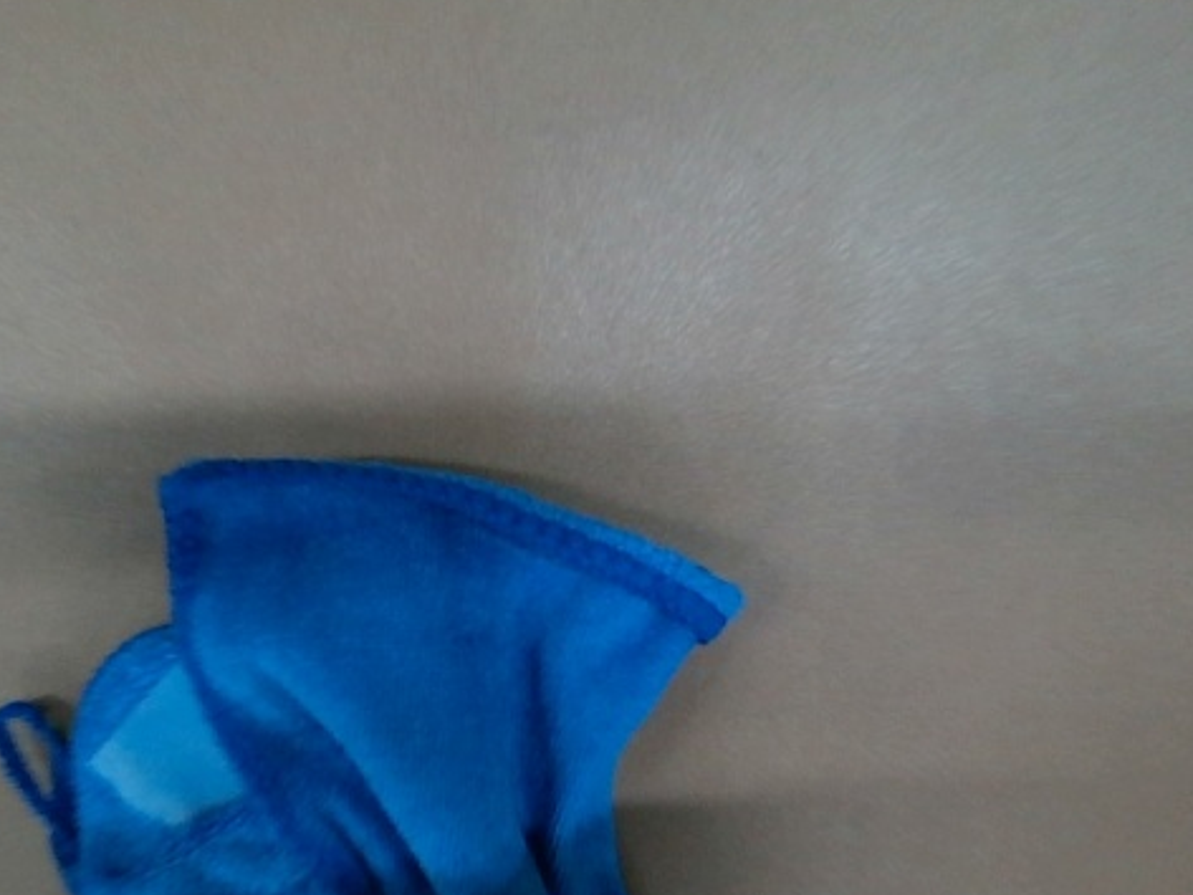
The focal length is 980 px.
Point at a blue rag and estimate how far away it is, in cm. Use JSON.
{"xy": [350, 769], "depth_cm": 15.7}
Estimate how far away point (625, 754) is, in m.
0.180
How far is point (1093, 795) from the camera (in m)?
0.180
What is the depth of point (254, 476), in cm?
15.6
